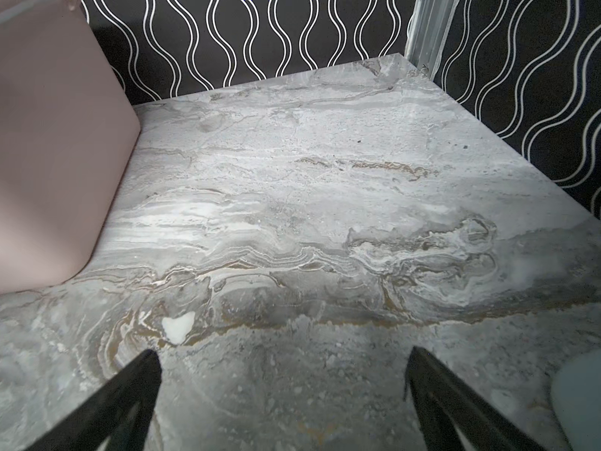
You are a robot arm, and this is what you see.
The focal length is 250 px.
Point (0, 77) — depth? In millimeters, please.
Approximately 139 mm
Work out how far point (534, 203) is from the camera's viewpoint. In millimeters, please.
Approximately 206 mm
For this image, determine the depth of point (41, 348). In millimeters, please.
Approximately 152 mm
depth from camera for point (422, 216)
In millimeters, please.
Approximately 204 mm
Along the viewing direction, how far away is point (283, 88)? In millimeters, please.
Approximately 350 mm
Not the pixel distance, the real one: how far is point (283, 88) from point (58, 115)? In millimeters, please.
Approximately 255 mm
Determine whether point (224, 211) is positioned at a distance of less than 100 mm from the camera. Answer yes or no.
No
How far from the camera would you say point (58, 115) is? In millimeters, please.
Approximately 179 mm
